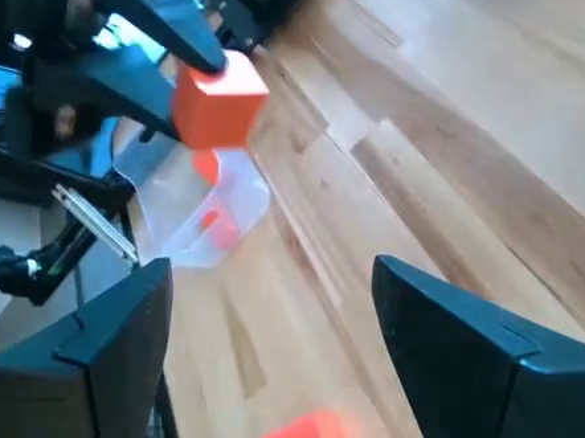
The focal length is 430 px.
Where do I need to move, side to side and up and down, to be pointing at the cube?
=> To point right at the cube, I need to shift 1.8 centimetres left and 3.2 centimetres up.
